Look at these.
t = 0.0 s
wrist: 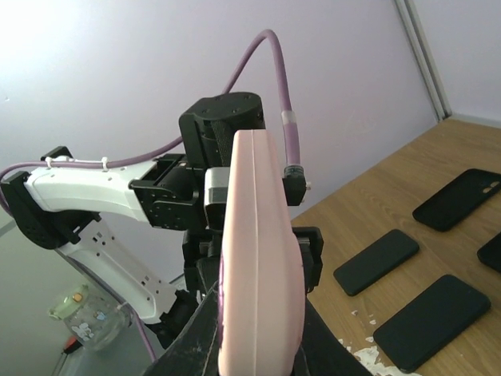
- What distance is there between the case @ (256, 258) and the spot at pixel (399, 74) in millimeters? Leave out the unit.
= 865
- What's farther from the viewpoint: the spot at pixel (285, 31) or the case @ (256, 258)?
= spot at pixel (285, 31)
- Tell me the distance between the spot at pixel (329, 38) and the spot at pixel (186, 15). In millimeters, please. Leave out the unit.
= 328
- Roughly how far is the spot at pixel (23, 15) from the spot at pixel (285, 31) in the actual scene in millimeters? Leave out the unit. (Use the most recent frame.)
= 538
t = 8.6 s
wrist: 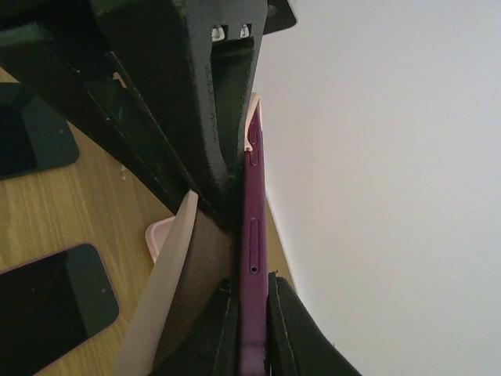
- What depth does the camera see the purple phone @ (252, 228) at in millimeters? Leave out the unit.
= 92
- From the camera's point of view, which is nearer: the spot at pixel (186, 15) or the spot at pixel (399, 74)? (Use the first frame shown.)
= spot at pixel (186, 15)
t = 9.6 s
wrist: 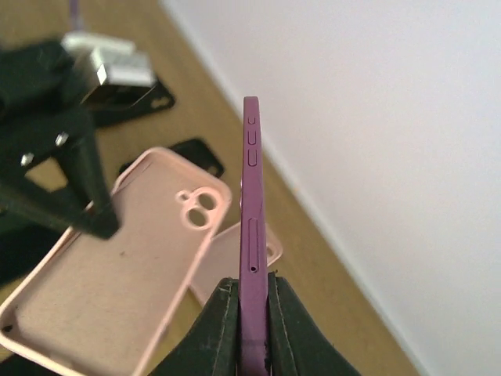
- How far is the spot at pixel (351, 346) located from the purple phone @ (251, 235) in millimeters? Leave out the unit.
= 448
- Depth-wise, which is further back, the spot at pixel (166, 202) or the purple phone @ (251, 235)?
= spot at pixel (166, 202)
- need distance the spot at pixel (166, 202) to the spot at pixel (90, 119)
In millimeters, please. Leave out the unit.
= 72
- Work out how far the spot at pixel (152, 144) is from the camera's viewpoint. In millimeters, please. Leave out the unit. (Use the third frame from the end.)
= 753
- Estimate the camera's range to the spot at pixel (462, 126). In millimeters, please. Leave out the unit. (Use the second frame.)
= 392
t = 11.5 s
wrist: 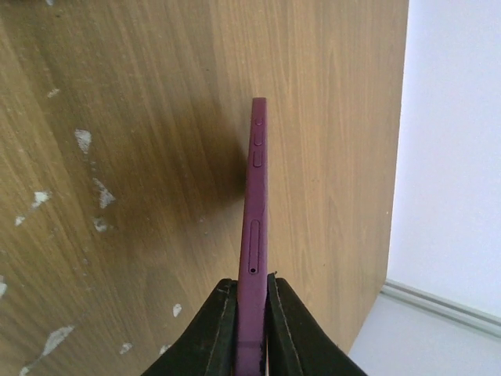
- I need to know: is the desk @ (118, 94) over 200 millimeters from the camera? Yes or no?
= No
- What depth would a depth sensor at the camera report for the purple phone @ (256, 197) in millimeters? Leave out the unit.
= 110
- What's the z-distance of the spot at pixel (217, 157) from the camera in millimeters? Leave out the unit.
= 174
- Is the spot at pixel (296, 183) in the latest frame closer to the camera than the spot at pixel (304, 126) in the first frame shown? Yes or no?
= Yes
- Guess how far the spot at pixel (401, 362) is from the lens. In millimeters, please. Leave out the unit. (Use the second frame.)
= 479
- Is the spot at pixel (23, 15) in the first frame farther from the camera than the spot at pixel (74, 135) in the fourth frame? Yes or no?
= Yes
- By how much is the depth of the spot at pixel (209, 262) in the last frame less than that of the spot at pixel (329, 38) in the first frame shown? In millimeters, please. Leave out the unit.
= 540
